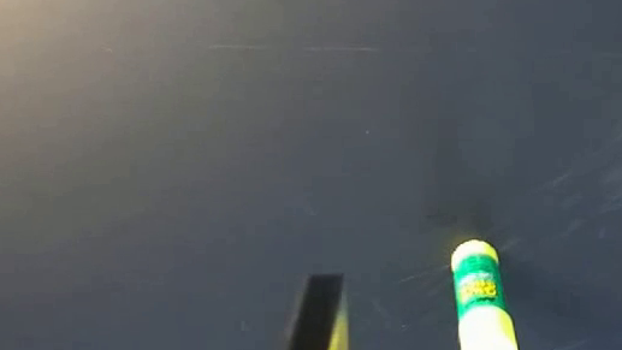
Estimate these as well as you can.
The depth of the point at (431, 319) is 60.3 centimetres.
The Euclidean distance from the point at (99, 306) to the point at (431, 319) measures 22.7 centimetres.
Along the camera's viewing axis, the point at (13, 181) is 59.4 centimetres out.
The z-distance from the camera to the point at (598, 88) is 52.9 centimetres.
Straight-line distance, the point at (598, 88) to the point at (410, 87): 11.6 centimetres.
